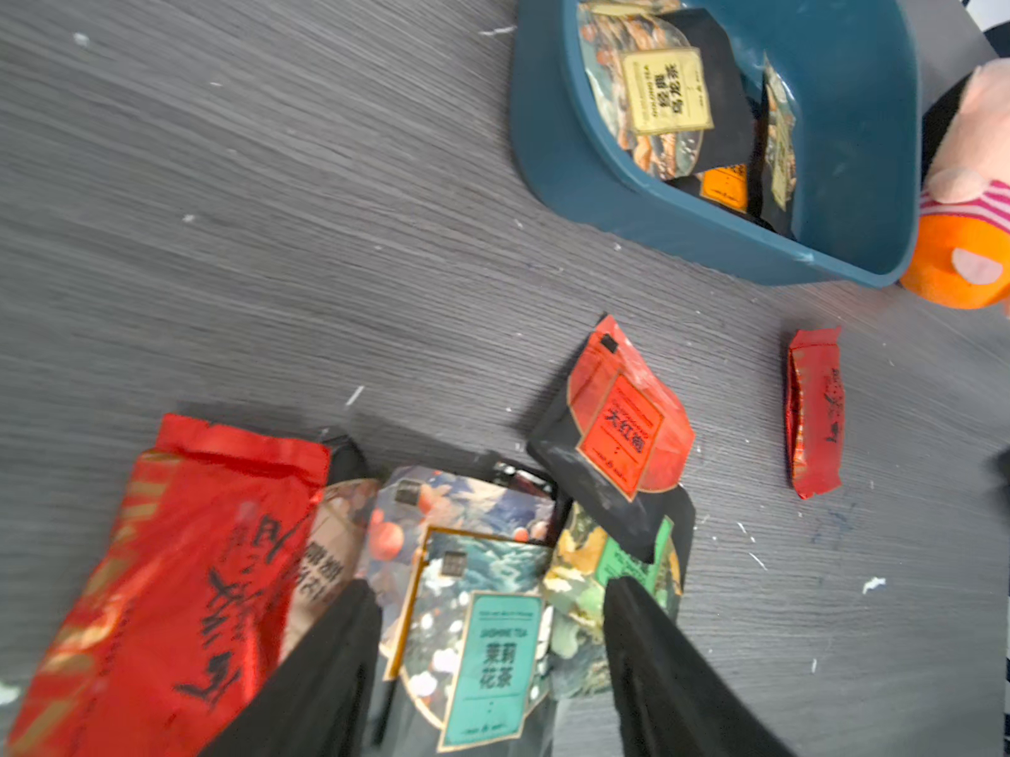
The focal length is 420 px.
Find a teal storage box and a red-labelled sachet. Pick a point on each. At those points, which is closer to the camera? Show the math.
Teal storage box: at (836, 45), depth ≈ 25.5 cm
Red-labelled sachet: at (815, 382), depth ≈ 28.1 cm
Comparison: 25.5 < 28.1
Closer to the camera: teal storage box
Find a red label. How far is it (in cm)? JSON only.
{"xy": [618, 440], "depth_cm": 20.1}
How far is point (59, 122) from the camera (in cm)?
13.1
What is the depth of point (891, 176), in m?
0.25
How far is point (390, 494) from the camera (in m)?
0.15
